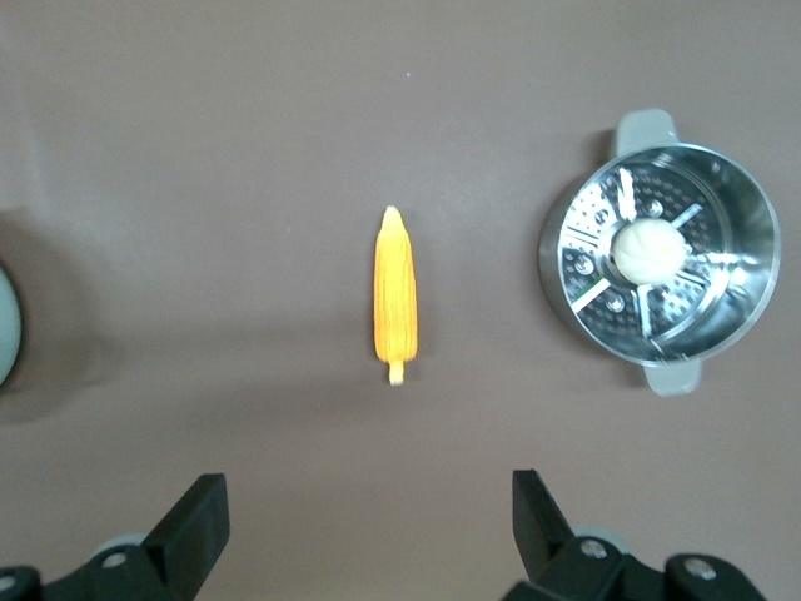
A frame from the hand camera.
- how wide would u say the corn is
(Unit: cm) Round it.
- 5 cm.
- i need the depth for the corn
(Unit: cm) Round it.
- 55 cm.
- Estimate the actual length of the corn. (Unit: cm) Round it.
- 21 cm.
